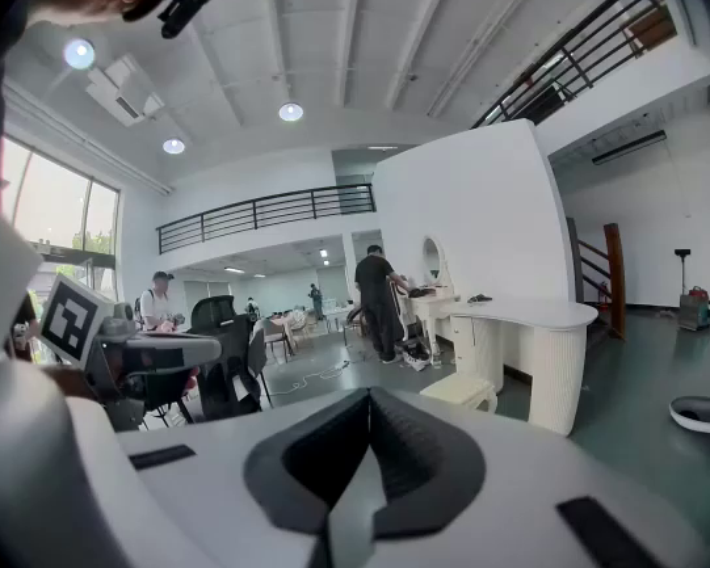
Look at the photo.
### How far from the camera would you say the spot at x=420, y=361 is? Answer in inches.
83.6

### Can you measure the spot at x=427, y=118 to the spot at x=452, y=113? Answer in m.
0.867

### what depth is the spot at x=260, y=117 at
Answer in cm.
453.1

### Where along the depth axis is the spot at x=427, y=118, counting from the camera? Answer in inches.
204.4

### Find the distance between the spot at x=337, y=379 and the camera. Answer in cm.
223.3

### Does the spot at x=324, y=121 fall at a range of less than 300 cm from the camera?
Nope.

